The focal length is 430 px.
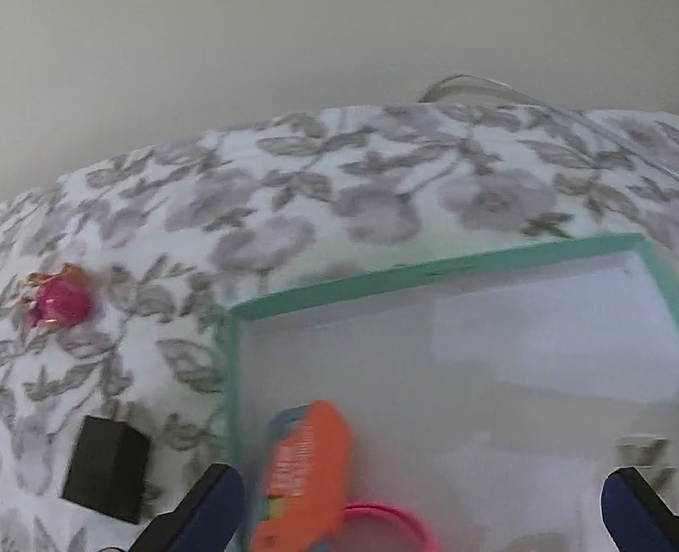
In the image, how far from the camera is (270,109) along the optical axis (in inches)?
16.02

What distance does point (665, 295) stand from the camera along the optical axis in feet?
0.609

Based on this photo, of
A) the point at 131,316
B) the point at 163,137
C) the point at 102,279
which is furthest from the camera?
the point at 163,137

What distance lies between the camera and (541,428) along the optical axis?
0.584ft

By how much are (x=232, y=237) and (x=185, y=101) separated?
0.678ft

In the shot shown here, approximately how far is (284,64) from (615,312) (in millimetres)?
345

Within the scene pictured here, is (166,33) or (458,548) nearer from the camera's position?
(458,548)

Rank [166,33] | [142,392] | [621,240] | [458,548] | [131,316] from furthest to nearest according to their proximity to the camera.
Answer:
[166,33], [131,316], [142,392], [621,240], [458,548]

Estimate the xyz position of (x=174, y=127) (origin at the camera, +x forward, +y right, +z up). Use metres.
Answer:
(0.425, -0.182, 0.163)

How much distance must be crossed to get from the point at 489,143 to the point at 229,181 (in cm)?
20.5

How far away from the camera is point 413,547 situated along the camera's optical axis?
159 mm

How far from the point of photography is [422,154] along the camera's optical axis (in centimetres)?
31.4

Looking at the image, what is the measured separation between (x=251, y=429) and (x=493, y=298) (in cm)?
14.5

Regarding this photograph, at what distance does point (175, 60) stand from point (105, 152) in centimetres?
15.0

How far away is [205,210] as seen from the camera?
0.324 metres

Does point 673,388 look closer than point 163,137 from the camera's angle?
Yes

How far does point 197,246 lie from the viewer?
301 millimetres

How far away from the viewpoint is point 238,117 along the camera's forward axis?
0.415 m

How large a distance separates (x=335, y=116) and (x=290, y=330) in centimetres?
21.6

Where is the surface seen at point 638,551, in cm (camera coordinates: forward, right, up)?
(6.1, 6.2, -5.8)

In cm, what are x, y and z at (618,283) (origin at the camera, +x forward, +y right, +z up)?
(21.5, 16.1, 0.0)

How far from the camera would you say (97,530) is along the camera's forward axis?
191 millimetres

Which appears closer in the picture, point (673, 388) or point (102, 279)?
point (673, 388)
